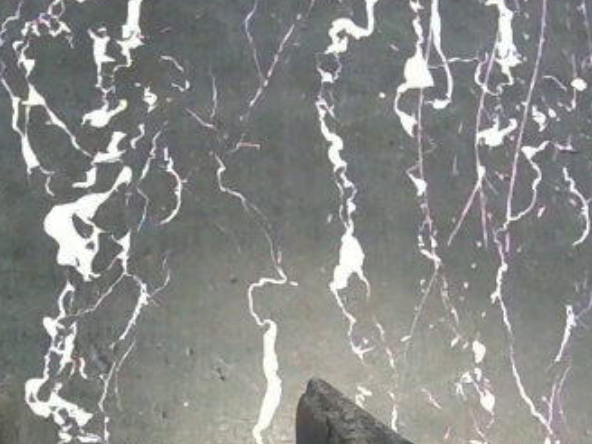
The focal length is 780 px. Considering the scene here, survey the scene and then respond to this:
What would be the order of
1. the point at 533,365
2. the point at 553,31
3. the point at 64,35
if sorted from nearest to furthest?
the point at 533,365
the point at 64,35
the point at 553,31

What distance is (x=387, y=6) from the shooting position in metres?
0.43

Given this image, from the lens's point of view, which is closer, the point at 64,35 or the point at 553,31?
the point at 64,35

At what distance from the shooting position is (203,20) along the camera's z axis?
408 mm

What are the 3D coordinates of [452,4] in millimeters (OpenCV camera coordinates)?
(78, -111, 434)

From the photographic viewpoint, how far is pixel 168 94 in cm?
38.7

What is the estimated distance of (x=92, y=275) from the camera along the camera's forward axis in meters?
0.34

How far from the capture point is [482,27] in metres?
0.43

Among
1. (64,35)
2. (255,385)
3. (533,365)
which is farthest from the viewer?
(64,35)

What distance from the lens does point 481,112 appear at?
407mm

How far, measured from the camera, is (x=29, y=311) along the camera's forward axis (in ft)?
1.08

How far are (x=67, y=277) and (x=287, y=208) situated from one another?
10.6cm

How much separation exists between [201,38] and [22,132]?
0.337 ft

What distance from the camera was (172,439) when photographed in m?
0.32

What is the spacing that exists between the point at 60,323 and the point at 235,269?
82 mm

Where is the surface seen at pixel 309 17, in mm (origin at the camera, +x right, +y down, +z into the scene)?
(5, -104, 418)

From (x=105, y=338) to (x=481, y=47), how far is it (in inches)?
9.46

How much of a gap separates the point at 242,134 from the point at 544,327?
6.40 inches

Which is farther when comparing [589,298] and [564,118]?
[564,118]

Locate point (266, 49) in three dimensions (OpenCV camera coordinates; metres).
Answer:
(-0.017, -0.086, 0.406)

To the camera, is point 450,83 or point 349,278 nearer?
point 349,278

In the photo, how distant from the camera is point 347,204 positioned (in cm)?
37.5

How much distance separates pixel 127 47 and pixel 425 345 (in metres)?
0.20
